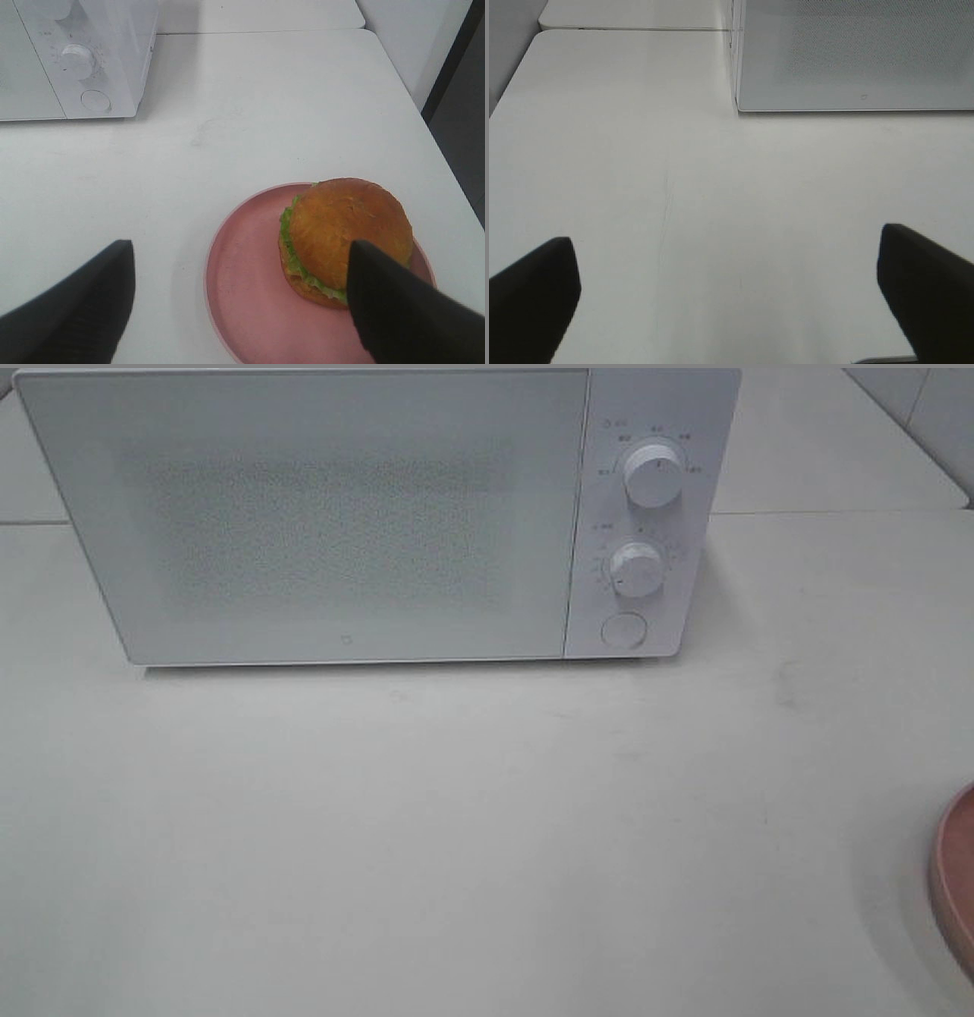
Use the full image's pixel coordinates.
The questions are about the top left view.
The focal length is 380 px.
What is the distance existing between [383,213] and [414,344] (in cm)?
23.2

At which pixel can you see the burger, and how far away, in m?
(345, 240), 0.291 m

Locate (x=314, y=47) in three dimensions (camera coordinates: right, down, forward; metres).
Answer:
(0.125, -0.209, 0.661)

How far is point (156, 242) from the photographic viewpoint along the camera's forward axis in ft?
1.334

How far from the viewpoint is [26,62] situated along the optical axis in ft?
1.475

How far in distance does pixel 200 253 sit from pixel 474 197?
0.755m

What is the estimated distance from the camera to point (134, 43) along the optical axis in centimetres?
51.3

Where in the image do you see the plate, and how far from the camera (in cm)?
(250, 280), 36.9 cm

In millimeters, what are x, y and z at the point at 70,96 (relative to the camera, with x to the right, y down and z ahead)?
(-220, -92, 487)

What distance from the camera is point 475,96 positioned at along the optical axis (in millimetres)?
798

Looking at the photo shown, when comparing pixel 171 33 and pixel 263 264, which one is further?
pixel 171 33

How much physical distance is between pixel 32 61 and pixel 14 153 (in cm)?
12.8

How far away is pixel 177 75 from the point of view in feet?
1.995

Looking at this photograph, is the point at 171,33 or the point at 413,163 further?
the point at 171,33

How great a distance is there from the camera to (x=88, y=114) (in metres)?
0.511

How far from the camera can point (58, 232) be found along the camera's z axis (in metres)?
0.417

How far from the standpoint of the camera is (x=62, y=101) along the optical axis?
0.493 metres

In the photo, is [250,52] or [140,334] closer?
[140,334]

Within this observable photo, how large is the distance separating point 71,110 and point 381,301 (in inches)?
19.58
